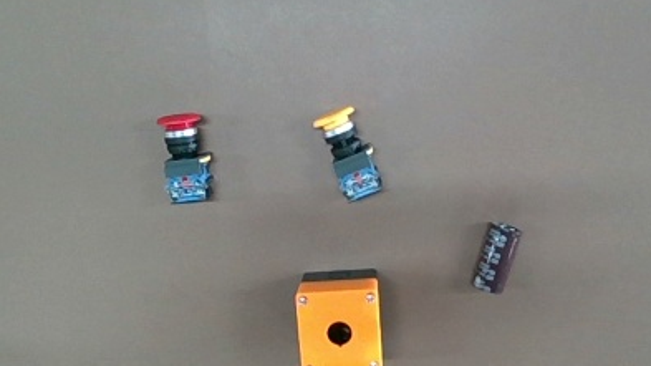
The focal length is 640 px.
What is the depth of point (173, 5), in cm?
57.1
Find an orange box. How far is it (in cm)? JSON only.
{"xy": [338, 302], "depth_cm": 56.0}
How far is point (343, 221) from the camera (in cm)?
60.8
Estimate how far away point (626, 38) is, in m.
0.577
